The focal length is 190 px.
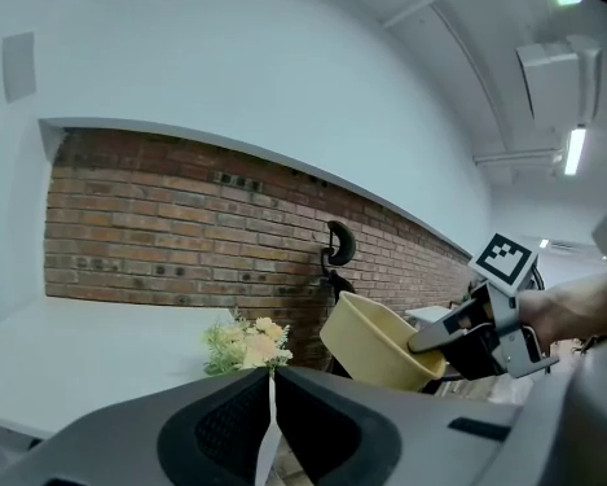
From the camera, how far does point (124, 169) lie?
556mm

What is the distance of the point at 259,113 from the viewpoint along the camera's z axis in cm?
71.9

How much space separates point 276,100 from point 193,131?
14.96 inches

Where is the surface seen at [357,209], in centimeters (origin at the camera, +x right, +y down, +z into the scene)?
(33.7, -21.1, 123.0)

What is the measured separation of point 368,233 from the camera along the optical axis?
129.4 centimetres

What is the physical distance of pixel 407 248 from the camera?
1587 mm

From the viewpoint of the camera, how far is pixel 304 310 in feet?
3.393

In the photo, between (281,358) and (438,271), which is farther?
(438,271)

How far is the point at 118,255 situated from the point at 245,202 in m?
0.571

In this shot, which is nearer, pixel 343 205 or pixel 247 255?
pixel 247 255

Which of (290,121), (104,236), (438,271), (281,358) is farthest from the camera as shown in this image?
(438,271)

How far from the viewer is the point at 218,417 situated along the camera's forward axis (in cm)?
4.9

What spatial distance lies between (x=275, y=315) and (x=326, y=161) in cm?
78.7

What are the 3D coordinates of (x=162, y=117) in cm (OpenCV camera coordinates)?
(-45.5, -45.4, 51.8)

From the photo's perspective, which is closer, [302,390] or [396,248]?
[302,390]

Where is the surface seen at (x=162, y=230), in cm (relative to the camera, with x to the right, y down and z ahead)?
(-54.3, -6.7, 64.5)

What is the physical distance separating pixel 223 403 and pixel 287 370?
43 mm

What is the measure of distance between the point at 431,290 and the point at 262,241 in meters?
2.002

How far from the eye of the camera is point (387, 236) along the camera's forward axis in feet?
4.658

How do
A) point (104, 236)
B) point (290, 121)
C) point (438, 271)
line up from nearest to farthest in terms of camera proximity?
point (104, 236), point (290, 121), point (438, 271)

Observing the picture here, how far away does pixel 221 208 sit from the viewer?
2.561 ft

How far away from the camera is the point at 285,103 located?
78.3 cm

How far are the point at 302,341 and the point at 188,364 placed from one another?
2.561ft
